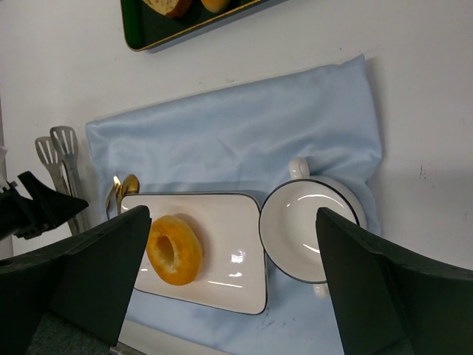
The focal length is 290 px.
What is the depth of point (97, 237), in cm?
10.1
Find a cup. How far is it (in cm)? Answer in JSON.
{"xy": [288, 233], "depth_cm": 33.8}
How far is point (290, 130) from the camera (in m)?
0.329
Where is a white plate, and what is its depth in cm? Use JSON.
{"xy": [230, 281], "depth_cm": 37.9}
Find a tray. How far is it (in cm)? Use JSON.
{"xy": [148, 29], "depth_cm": 43.7}
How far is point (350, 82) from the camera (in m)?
0.287
